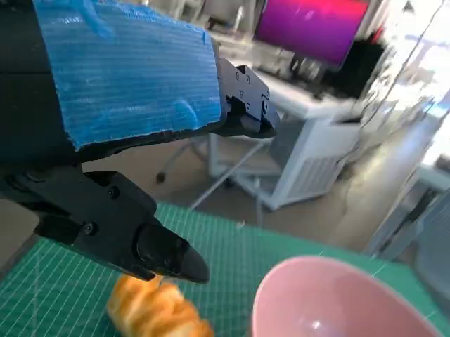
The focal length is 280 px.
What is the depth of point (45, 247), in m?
0.322
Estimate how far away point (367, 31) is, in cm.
146.7
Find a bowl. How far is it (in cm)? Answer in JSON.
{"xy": [337, 301], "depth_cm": 30.6}
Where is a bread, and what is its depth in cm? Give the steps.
Location: (158, 312)
Endpoints: (107, 305), (193, 305)
Apparent size = 193 - 107 = 86 px
True size ≈ 8.3 cm
Depth = focal length · true size / apparent size = 280 · 8.3 / 86 = 27.0 cm
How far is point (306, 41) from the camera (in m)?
1.478
